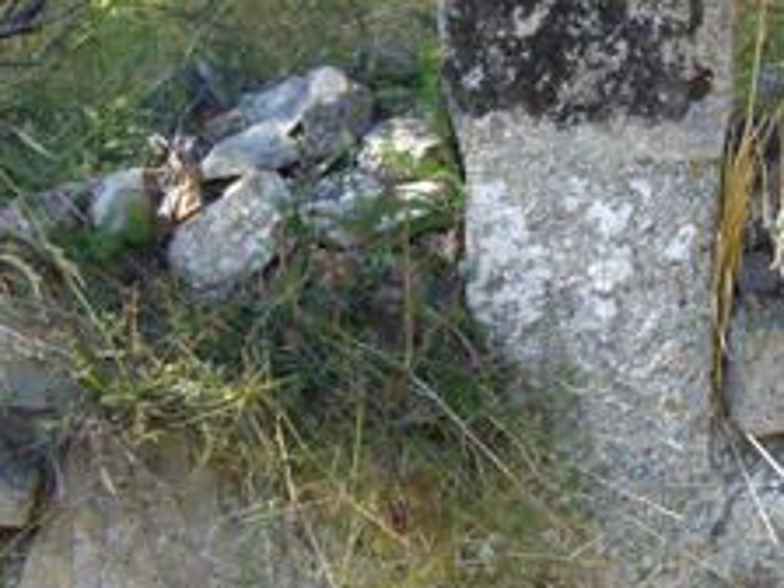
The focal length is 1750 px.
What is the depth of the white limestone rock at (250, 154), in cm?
253.7
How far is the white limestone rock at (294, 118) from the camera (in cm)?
269.5
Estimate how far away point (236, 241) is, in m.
2.309
